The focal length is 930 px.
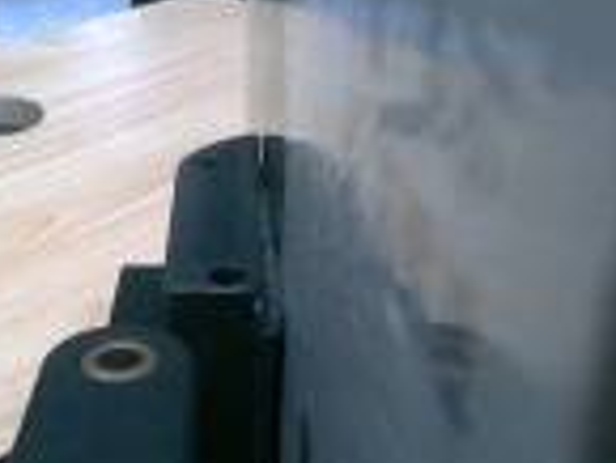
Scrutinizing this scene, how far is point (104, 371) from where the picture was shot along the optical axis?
7.9 centimetres

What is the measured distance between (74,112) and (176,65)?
0.089 m

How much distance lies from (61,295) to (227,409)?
274 mm

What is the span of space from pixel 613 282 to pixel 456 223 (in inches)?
0.56

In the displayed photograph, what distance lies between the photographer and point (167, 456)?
0.070m

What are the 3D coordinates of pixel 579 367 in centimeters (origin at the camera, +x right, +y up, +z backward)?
(1.1, -0.6, -4.0)

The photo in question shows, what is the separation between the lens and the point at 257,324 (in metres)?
0.094

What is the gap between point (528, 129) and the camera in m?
0.044

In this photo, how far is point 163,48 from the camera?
0.581m

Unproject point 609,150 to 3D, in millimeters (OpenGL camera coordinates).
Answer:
(12, 3, -38)

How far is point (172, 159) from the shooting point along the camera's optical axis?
0.458 m

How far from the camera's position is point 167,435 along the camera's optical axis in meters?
0.072

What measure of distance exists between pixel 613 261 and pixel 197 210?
0.255ft

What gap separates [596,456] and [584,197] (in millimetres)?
11

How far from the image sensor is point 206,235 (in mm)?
105

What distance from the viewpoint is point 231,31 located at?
617 mm

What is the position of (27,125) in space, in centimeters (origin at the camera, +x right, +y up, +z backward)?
(-14.7, 5.6, -47.2)
